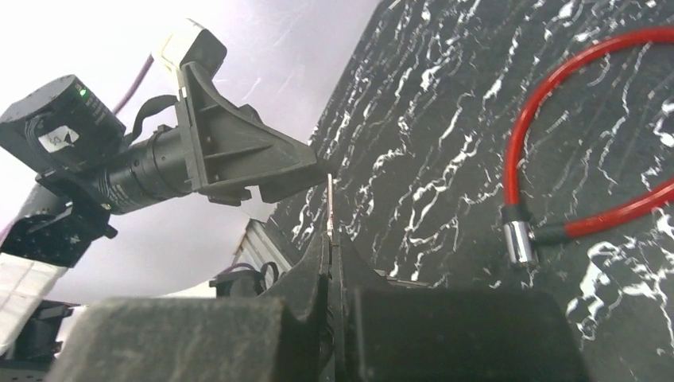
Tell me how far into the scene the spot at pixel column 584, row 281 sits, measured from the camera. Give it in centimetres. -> Approximately 29.3 centimetres.
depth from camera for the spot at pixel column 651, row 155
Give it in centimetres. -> It's about 28.8 centimetres away.
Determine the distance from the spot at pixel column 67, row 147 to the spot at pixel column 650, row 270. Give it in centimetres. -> Around 45.2 centimetres.
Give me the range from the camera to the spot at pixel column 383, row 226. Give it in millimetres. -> Maybe 495 millimetres.
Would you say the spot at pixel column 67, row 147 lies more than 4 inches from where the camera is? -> yes
